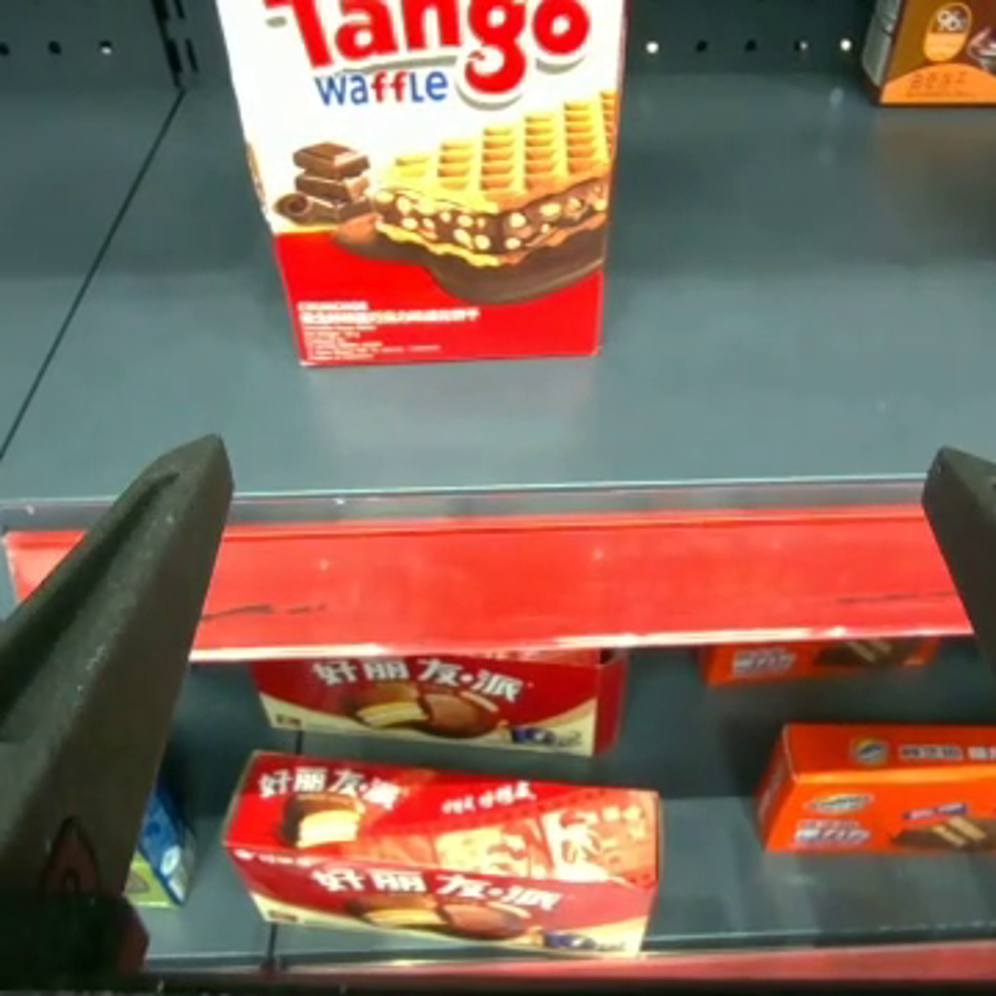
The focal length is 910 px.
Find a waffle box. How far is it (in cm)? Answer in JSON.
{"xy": [474, 859], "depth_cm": 46.6}
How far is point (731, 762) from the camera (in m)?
0.604
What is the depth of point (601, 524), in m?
0.239
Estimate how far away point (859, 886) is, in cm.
55.4
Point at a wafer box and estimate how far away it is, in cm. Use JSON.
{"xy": [897, 789], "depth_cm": 52.4}
